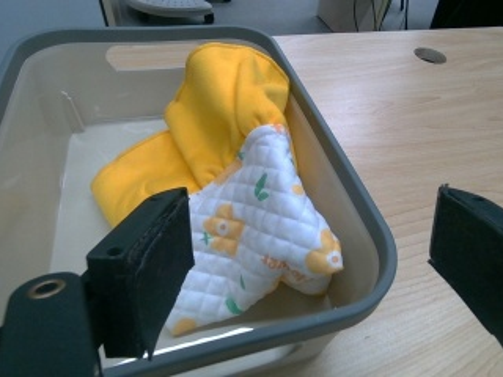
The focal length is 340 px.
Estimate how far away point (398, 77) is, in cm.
45.2
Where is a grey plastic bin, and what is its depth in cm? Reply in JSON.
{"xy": [76, 102], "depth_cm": 29.8}
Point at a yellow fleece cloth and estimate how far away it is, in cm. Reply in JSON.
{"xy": [231, 98], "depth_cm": 20.8}
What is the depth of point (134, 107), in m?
0.322
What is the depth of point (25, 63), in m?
0.246
